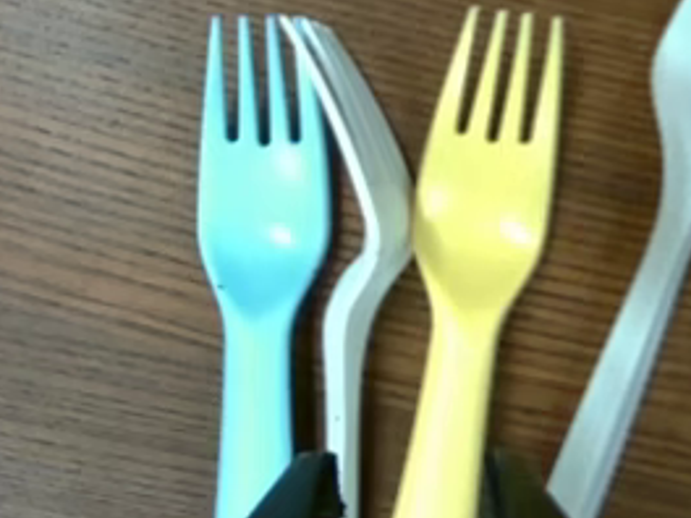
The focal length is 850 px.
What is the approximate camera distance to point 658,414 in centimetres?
16.7

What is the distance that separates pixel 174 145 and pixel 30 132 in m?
0.03

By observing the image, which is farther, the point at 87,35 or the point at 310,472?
the point at 87,35

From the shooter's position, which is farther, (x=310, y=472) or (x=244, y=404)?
(x=244, y=404)

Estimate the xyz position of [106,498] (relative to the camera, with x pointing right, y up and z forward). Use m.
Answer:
(-0.047, -0.048, 0.178)

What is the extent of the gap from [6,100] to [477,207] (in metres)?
0.10

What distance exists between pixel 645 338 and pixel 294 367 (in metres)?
0.07

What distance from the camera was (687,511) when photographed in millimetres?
168

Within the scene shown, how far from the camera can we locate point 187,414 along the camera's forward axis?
0.574 feet

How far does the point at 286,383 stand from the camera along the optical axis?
6.53 inches

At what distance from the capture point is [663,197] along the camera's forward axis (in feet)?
0.52

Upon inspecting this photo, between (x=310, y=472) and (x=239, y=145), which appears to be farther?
(x=239, y=145)

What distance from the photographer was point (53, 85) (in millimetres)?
171

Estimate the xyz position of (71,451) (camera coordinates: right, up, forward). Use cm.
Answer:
(-5.4, -3.8, 17.8)

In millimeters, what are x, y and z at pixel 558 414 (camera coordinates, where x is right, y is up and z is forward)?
(43, -31, 169)

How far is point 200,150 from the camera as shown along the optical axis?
169 mm

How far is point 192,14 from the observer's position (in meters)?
0.17

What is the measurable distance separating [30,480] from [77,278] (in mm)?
42

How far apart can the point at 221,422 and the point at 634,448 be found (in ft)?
0.27

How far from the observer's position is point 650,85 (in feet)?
0.53
